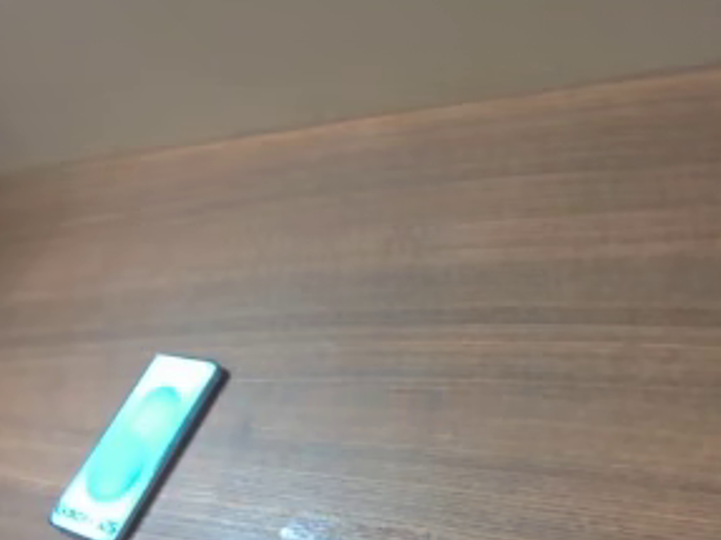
What's the distance to the phone @ column 111, row 491 from the camera position? -> around 0.541m
how long the phone @ column 111, row 491 is? -> around 0.141m
